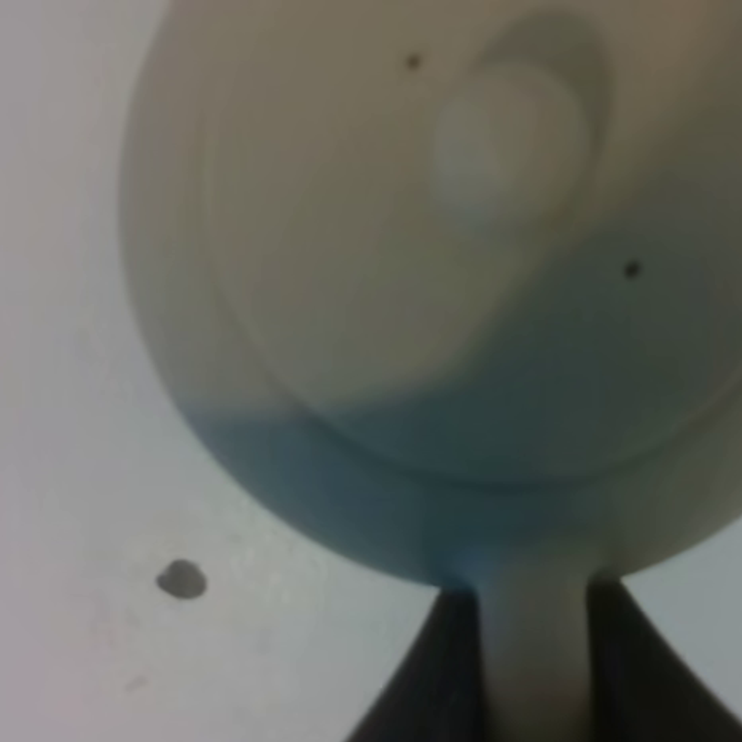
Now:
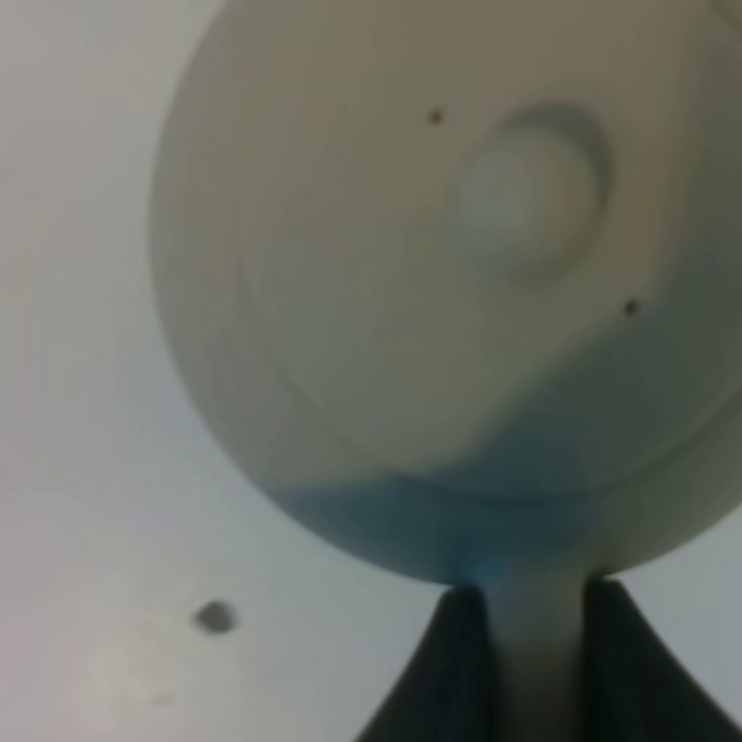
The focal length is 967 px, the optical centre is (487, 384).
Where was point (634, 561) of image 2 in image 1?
[704, 454]
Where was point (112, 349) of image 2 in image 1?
[3, 268]
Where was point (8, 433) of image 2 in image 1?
out of view
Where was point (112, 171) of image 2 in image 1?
out of view
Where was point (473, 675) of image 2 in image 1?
on the gripper
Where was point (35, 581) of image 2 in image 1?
out of view
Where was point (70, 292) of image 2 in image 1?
out of view
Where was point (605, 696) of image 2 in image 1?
on the gripper
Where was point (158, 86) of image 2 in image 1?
out of view
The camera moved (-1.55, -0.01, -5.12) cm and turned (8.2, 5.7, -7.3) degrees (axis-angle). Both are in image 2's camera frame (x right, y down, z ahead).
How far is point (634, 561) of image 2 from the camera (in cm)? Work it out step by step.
Match in image 1: (704, 454)
Lens distortion: small
Corrected for the turn = (704, 454) rotated by (-8.2, -5.7, 7.3) degrees = (589, 614)
Disparity in y = 614 - 561 = 53 px
Pixels from centre = 614 - 384 = 230 px
Depth = (focal length * move down - pixels from centre * move ahead) / disparity = (967 * (-0.01) - 230 * (-5.12)) / 53 = (-9.67 - (-1177.6)) / 53 = 1167.93 / 53 = 22.0 cm
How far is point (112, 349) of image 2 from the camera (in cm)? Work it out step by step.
Match in image 1: (3, 268)
Lens distortion: small
Corrected for the turn = (3, 268) rotated by (-8.2, -5.7, 7.3) degrees = (-106, 335)
Disparity in x = -106 - 112 = -218 px
Pixels from centre = -106 - 487 = -593 px
Depth = (focal length * move right - pixels from centre * move ahead) / disparity = (967 * (-1.55) - (-593) * (-5.12)) / (-218) = (-1498.85 - 3036.16) / (-218) = -4535.01 / (-218) = 20.8 cm
